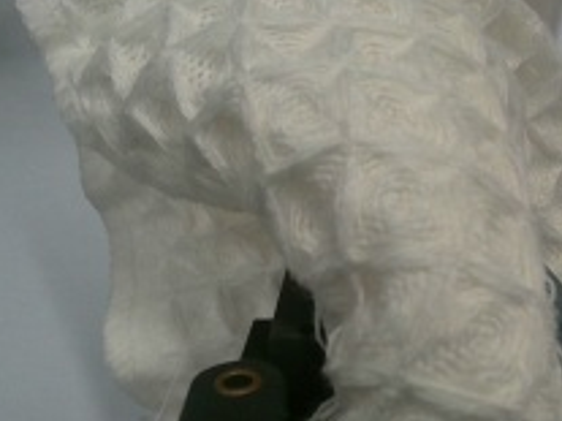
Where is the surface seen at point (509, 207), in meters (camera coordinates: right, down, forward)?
(0.029, 0.000, 0.073)

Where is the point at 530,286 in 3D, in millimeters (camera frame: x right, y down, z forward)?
(31, 9, 69)

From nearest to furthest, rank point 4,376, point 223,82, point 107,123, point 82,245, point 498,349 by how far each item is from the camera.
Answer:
point 498,349, point 223,82, point 107,123, point 4,376, point 82,245

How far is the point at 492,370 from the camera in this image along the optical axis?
0.206 ft

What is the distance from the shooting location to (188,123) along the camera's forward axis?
9.3 centimetres

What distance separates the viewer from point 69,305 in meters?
0.233

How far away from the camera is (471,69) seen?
8.6cm

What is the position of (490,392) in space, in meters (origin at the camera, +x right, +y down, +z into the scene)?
(0.023, 0.020, 0.062)

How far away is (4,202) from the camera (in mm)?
271

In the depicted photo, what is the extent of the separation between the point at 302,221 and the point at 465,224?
0.021 m

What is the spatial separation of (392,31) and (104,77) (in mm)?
50

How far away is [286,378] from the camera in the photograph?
0.256 feet

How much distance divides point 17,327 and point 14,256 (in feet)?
0.110

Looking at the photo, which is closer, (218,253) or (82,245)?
(218,253)

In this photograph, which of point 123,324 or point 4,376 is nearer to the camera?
point 123,324

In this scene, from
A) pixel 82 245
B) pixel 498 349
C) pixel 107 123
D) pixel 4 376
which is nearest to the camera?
pixel 498 349

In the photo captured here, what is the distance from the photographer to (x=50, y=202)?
26.7 centimetres

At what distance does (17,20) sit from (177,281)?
0.292 meters

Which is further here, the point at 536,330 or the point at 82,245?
the point at 82,245

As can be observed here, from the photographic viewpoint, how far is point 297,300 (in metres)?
0.085

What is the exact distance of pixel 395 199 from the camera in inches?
2.80
